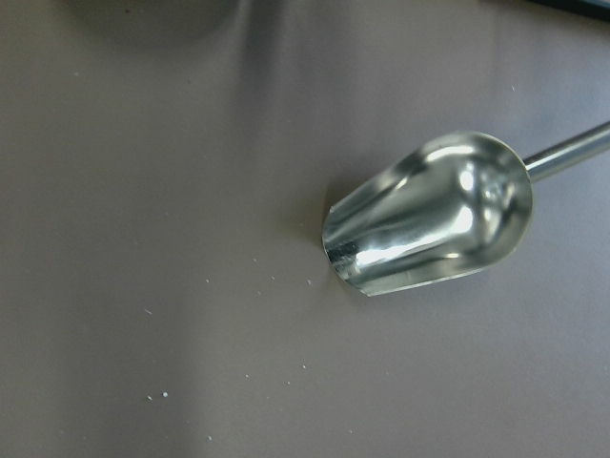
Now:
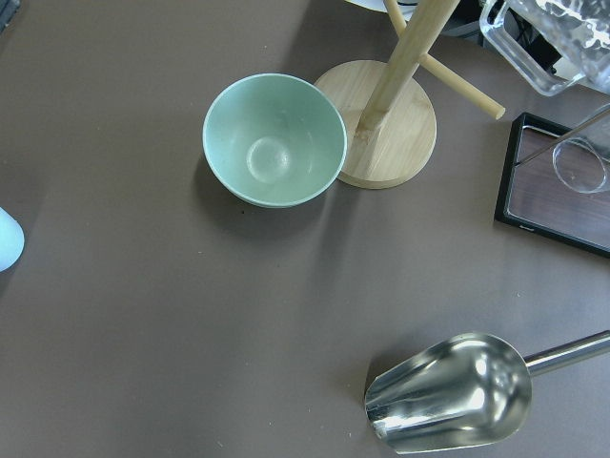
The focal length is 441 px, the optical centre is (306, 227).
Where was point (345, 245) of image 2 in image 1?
[278, 44]
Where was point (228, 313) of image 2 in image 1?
[129, 152]
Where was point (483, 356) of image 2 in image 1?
[469, 167]
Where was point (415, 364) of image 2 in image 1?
[380, 185]
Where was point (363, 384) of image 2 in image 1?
[320, 220]
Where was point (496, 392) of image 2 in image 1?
[486, 209]
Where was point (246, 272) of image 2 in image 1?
[145, 95]
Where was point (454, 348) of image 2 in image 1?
[430, 159]
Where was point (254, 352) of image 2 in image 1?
[174, 198]
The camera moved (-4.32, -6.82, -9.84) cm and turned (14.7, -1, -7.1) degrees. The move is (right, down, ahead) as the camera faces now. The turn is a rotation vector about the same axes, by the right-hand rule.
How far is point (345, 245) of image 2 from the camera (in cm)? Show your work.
Match in image 1: (278, 44)
Lens distortion: small
Corrected for the turn = (278, 44) rotated by (-14.7, 1, 7.1) degrees = (302, 165)
Parallax in y = 165 - 245 = -80 px
Pixels from centre = 165 - 227 = -62 px
Depth = (focal length · move down - pixels from centre · move ahead) / parallax = (441 · (-6.82) - (-62) · (-9.84)) / (-80) = (-3007.62 - 610.08) / (-80) = -3617.7 / (-80) = 45.2 cm
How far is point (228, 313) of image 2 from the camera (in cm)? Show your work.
Match in image 1: (129, 152)
Lens distortion: small
Corrected for the turn = (129, 152) rotated by (-14.7, 1, 7.1) degrees = (144, 245)
Parallax in x = 144 - 228 = -84 px
Pixels from centre = 144 - 306 = -162 px
Depth = (focal length · move right - pixels from centre · move ahead) / parallax = (441 · (-4.32) - (-162) · (-9.84)) / (-84) = (-1905.12 - 1594.08) / (-84) = -3499.2 / (-84) = 41.7 cm
